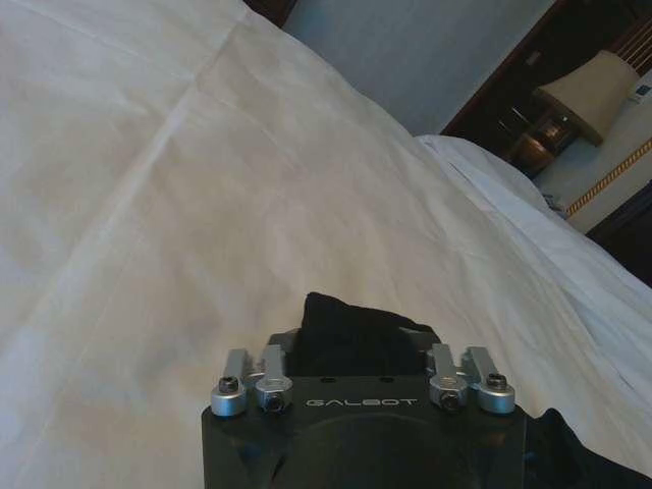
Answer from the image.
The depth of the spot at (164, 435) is 14.2 cm.
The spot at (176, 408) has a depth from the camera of 15.2 cm.
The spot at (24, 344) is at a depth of 13.2 cm.
